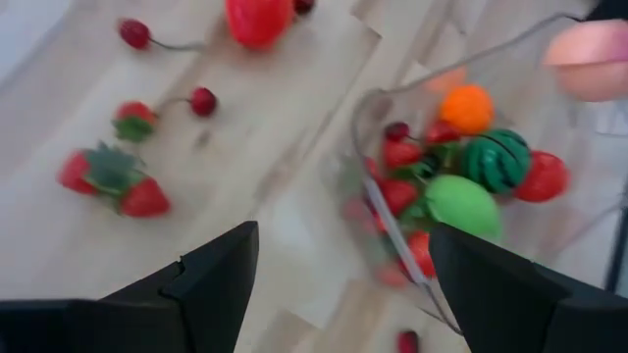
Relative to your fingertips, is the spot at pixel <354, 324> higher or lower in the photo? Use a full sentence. The spot at pixel <354, 324> is lower in the photo.
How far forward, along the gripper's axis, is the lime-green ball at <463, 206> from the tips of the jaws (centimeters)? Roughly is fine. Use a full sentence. For the fingertips to be even with the lime-green ball at <463, 206>, the arm must advance 15 centimeters.
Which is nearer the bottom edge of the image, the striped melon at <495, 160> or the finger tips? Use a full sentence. The finger tips are nearer the bottom of the image than the striped melon at <495, 160>.
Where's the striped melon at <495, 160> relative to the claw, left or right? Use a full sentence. In the photo, the striped melon at <495, 160> is found to the right of the gripper.
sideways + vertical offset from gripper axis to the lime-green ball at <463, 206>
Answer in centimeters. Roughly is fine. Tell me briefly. It's 12 centimeters to the right and 6 centimeters down.
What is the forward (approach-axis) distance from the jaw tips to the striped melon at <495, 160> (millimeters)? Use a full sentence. Along the tool axis, the striped melon at <495, 160> sits beyond the tool tip by 174 millimeters.
